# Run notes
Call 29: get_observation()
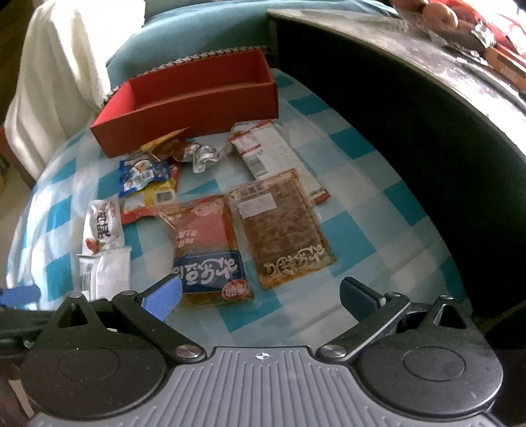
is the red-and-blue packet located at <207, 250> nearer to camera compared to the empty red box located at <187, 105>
yes
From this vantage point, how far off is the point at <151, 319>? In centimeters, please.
6.9
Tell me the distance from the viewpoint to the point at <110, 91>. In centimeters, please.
37.9
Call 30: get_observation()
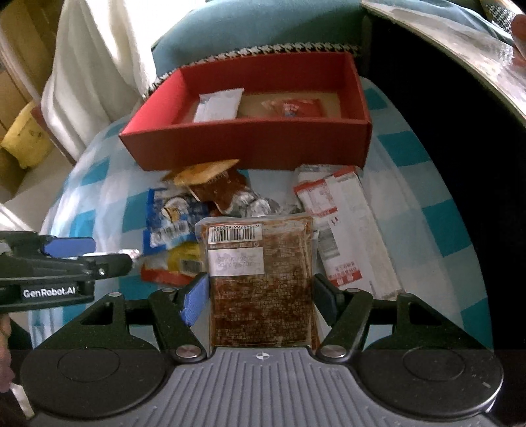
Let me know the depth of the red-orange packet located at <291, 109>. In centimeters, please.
27.8
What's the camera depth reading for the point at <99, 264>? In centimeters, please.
14.0
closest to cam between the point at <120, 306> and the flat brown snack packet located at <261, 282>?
point at <120, 306>
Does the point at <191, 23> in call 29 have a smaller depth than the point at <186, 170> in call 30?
no
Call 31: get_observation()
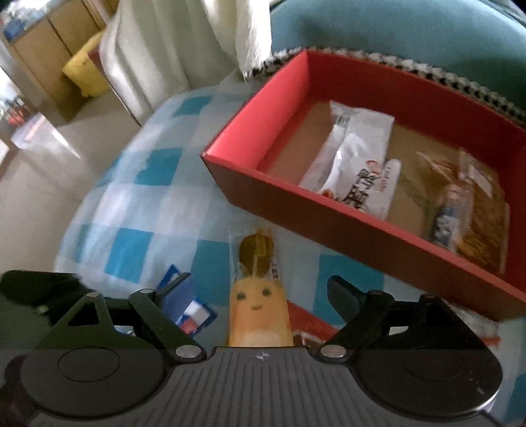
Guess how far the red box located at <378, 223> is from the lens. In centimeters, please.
12.4
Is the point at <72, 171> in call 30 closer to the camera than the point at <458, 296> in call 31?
no
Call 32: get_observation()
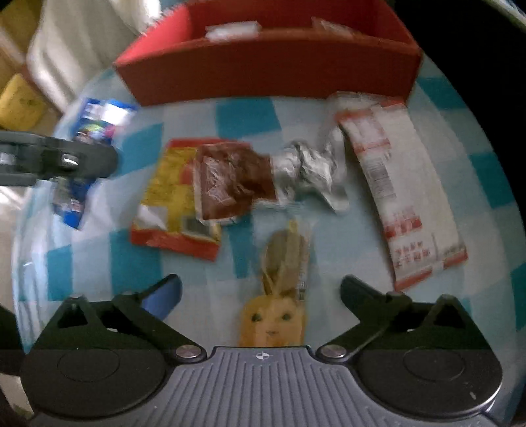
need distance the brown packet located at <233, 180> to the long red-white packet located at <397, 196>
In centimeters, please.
11.1
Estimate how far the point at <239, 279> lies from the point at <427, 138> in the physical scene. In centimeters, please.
19.6
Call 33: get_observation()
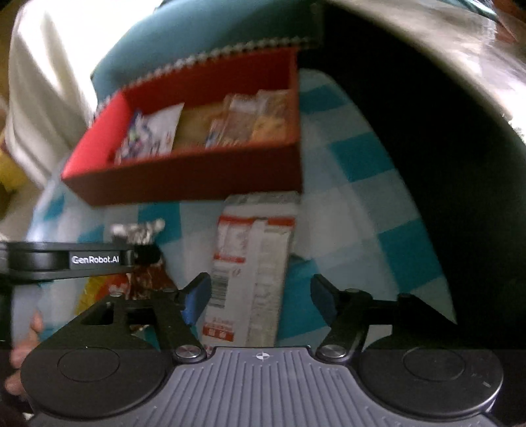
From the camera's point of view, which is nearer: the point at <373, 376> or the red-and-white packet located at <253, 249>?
point at <373, 376>
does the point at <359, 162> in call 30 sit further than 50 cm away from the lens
no
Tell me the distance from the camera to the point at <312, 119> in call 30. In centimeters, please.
20.0
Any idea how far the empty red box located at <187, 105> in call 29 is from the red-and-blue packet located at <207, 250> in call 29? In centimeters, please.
20.2
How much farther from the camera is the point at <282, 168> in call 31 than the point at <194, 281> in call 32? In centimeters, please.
7.4
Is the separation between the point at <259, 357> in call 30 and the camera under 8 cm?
yes
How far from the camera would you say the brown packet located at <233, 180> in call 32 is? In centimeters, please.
16.2
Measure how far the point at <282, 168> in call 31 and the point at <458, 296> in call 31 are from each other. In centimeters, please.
19.4
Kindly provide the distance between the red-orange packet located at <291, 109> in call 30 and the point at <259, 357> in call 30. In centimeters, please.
28.5
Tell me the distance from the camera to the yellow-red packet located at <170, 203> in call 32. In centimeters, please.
16.5
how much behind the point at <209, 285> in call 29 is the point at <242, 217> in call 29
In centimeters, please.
3.5
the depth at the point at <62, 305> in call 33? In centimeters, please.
21.4
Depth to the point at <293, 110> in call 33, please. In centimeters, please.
17.6
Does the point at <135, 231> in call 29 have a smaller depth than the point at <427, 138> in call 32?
no
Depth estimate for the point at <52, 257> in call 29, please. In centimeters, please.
24.3
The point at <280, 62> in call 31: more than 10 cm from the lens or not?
yes
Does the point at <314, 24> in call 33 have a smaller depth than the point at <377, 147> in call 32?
no
